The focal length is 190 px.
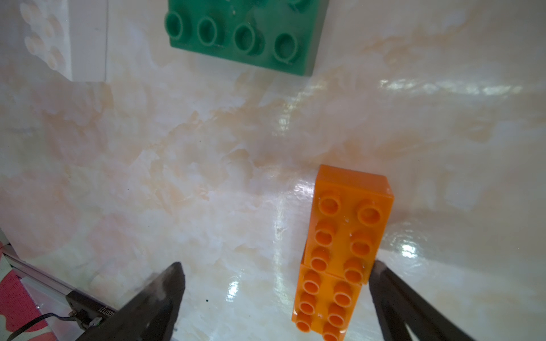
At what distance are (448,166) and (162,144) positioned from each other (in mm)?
165

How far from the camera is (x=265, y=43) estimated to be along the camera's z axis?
0.074m

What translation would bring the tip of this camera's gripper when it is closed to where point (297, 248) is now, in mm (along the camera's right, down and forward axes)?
(16, 0, 31)

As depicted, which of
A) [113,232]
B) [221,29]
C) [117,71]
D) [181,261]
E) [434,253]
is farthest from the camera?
[113,232]

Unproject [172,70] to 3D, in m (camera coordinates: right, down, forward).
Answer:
(-0.060, -0.054, 0.115)

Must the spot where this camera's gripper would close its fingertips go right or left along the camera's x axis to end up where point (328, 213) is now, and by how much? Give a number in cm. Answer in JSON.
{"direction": "right", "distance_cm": 2.4}

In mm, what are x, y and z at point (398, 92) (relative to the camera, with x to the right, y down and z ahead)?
(54, -29, 82)

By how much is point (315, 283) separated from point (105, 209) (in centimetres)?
21.0

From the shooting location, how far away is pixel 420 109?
8.1 centimetres

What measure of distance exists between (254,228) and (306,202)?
44mm

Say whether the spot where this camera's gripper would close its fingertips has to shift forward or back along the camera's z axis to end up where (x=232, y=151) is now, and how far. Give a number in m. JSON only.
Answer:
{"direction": "forward", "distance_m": 0.024}

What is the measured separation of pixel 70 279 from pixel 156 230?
25.1 cm

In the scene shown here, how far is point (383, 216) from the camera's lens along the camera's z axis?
7.9cm

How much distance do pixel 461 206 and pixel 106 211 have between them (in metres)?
0.273

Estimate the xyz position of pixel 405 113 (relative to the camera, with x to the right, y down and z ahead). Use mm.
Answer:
(58, -21, 83)

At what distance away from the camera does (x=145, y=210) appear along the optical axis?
0.169 metres

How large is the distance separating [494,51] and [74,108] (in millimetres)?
257

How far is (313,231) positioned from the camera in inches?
3.64

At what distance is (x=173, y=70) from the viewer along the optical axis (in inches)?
4.51

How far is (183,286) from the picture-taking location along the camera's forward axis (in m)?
0.101

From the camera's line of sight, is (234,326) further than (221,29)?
Yes

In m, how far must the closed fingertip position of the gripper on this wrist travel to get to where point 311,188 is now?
0.046

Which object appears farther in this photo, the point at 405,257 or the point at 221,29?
the point at 405,257

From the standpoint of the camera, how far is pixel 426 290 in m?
0.106

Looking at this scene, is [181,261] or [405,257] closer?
[405,257]

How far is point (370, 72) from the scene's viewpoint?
0.272 ft

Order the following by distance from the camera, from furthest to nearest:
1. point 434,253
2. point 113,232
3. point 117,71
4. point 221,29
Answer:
point 113,232 > point 117,71 > point 434,253 > point 221,29
